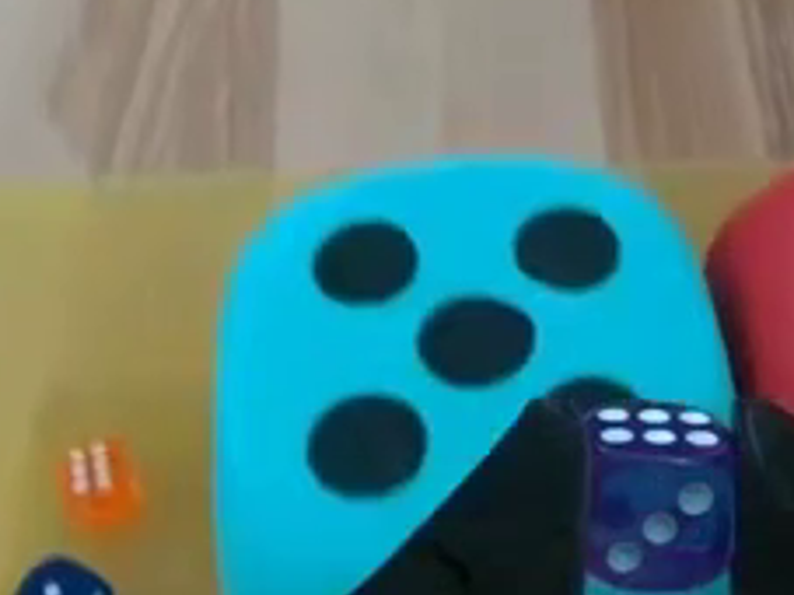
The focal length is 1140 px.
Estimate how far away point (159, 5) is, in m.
0.34
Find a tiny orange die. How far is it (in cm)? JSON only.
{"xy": [99, 467], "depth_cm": 23.4}
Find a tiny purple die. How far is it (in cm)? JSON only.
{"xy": [659, 530], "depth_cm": 10.0}
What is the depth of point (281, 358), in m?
0.17
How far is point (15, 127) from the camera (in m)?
0.31
